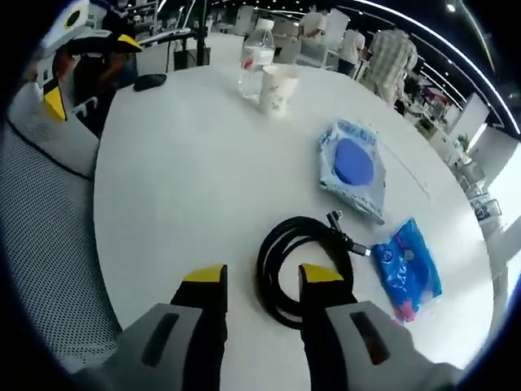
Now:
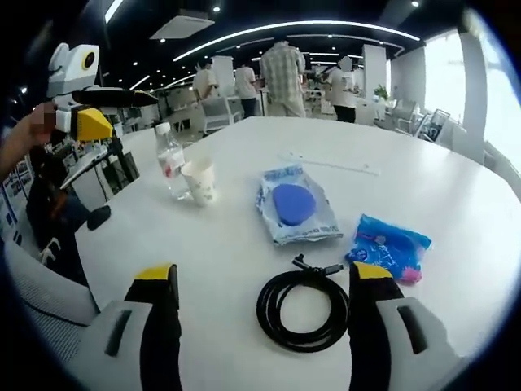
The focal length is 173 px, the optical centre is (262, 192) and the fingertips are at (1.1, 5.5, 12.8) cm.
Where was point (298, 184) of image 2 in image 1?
[366, 150]
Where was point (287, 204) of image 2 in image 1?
[347, 160]
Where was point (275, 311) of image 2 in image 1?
[279, 257]
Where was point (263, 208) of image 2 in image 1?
[324, 148]
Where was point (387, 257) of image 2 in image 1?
[402, 276]
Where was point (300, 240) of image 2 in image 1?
[346, 198]
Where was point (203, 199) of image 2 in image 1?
[269, 106]
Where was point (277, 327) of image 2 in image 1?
[270, 276]
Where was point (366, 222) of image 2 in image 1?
[411, 227]
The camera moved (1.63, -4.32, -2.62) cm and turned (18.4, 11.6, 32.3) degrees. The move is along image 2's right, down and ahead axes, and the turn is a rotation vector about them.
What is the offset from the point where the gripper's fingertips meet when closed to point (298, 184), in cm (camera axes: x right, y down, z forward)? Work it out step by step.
Same point in image 1: (366, 150)
Lens distortion: too large to triangulate
Estimated depth ≈ 35.7 cm
Right of the camera = (x − centre x) × depth / focal length = (298 − 262) × 35.7 / 173 = 7.4 cm
Down from the camera = (y − centre y) × depth / focal length = (184 − 192) × 35.7 / 173 = -1.7 cm
From the fingertips = (right, down, depth) − fingertips = (7.4, -1.7, 35.7) − (1.1, 5.5, 12.8) = (6.3, -7.2, 22.9) cm
If I closed now, would that point be between the fingertips? no
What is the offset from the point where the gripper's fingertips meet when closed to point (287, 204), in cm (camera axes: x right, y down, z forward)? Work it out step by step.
Same point in image 1: (347, 160)
Lens distortion: too large to triangulate
Estimated depth ≈ 30.6 cm
Right of the camera = (x − centre x) × depth / focal length = (287 − 262) × 30.6 / 173 = 4.4 cm
Down from the camera = (y − centre y) × depth / focal length = (204 − 192) × 30.6 / 173 = 2.1 cm
From the fingertips = (right, down, depth) − fingertips = (4.4, 2.1, 30.6) − (1.1, 5.5, 12.8) = (3.3, -3.4, 17.8) cm
If I closed now, would that point be between the fingertips? no
